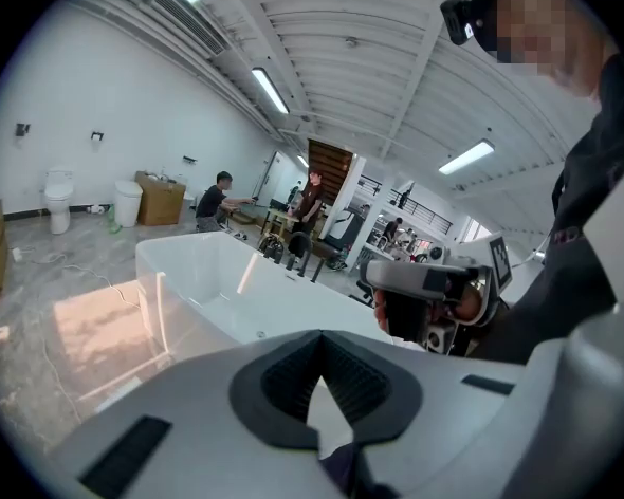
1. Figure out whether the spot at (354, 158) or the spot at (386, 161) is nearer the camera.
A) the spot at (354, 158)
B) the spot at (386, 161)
B)
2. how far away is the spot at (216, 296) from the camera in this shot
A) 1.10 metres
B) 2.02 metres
A)
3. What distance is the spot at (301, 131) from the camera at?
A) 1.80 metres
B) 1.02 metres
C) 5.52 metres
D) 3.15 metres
D)
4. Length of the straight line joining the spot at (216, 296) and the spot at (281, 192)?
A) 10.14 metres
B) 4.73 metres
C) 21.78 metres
B)
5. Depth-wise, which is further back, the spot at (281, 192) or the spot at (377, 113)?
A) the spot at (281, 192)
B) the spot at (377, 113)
A)
